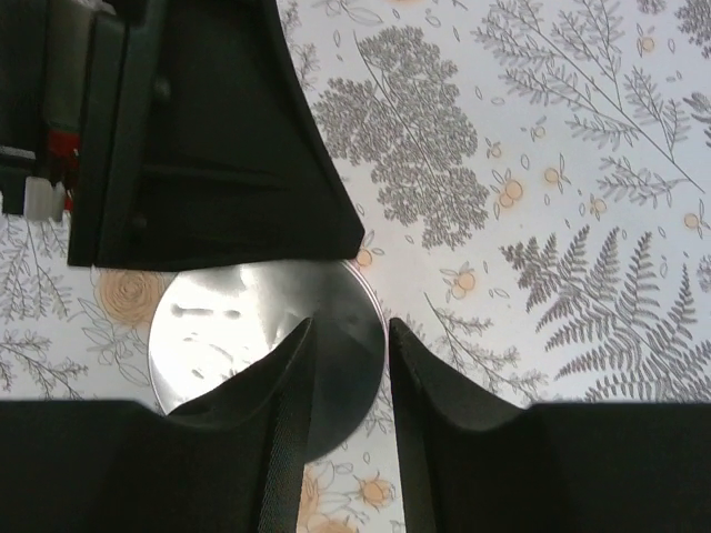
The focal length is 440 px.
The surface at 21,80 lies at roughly 7.8 centimetres from the camera.
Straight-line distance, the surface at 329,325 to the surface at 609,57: 23.7 centimetres.
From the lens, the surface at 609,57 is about 25.4 centimetres away.
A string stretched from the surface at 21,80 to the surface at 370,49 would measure 20.8 centimetres.
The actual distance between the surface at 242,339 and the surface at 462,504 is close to 10.9 centimetres.
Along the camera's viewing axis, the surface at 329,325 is 15.2 centimetres out.
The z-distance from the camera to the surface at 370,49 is 25.1 centimetres.
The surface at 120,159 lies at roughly 8.3 centimetres from the camera.
